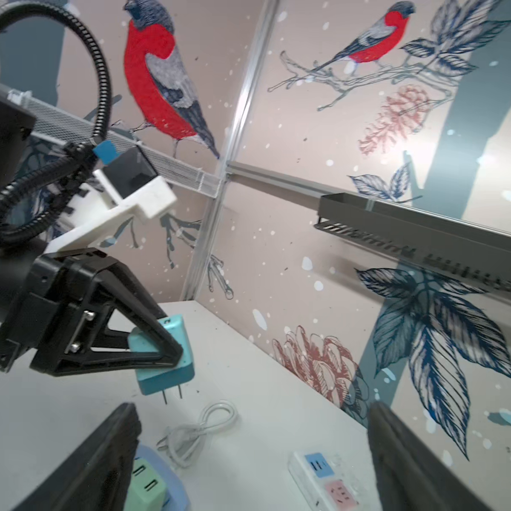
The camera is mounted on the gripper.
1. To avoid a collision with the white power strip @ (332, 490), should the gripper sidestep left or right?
Left
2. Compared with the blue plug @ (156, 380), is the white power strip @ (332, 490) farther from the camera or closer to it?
Farther
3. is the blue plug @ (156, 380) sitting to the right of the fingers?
No
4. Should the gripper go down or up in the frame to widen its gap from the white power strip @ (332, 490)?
Up
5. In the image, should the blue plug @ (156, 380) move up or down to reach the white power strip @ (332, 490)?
Down
